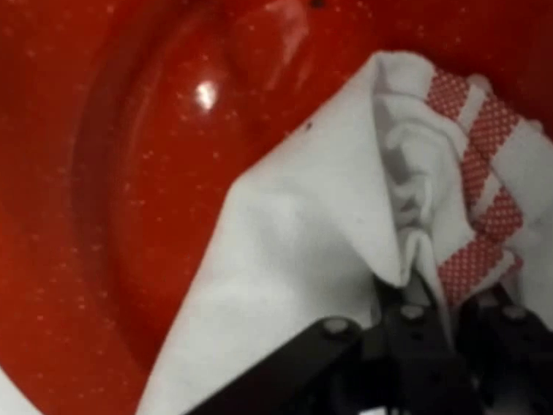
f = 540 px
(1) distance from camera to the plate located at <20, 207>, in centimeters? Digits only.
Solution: 17.4
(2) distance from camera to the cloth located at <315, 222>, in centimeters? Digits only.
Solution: 14.7
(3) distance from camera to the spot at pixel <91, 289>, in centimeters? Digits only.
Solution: 18.9
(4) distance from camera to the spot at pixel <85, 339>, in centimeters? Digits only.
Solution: 19.6
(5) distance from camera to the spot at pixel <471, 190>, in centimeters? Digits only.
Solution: 14.4
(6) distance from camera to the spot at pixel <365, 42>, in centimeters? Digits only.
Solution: 15.2
